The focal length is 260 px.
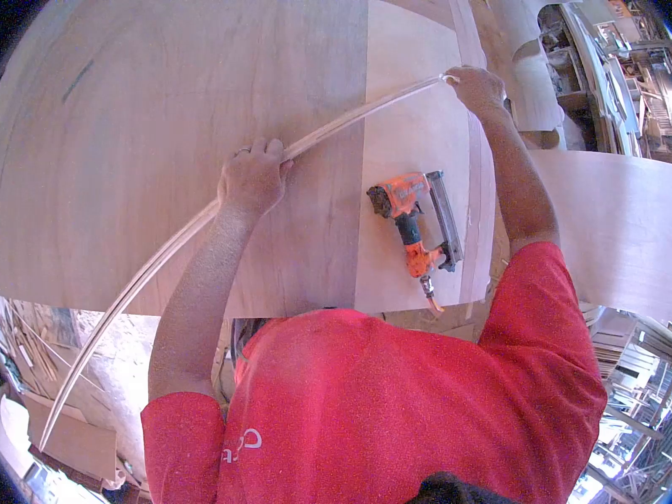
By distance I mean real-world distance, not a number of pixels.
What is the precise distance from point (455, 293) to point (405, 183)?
12.14 inches

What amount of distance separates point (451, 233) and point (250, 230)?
39.7 cm

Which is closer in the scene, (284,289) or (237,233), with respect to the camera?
(237,233)

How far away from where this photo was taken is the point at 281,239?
0.452m

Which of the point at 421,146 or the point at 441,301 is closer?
the point at 421,146

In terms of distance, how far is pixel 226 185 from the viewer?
35.2cm

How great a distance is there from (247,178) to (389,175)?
27.3 centimetres

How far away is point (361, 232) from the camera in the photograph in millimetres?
486

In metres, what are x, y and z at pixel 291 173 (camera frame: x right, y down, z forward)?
(-0.079, -0.140, 0.440)

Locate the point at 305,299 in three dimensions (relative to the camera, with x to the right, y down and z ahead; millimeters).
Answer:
(-57, 89, 477)

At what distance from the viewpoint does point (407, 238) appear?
1.572 ft

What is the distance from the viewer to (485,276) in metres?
0.594

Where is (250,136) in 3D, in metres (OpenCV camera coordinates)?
(-0.149, -0.199, 0.398)

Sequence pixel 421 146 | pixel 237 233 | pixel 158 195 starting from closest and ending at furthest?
1. pixel 237 233
2. pixel 158 195
3. pixel 421 146

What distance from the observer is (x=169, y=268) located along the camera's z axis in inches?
15.69

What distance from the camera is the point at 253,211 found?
356 mm

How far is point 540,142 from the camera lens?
1.553m

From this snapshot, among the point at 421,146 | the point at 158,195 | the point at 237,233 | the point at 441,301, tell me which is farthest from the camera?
the point at 441,301

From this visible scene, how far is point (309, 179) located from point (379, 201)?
13.0 cm

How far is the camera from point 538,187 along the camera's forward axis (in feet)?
0.928

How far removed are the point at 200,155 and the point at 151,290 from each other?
26.1 cm

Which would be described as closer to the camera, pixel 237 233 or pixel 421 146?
pixel 237 233

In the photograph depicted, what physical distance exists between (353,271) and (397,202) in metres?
0.156
